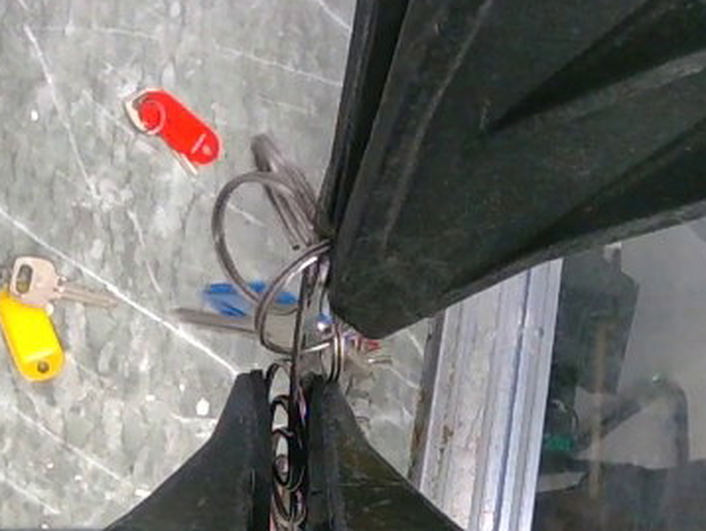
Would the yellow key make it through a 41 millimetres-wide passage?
yep
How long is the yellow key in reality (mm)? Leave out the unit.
42
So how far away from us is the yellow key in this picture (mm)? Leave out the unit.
373
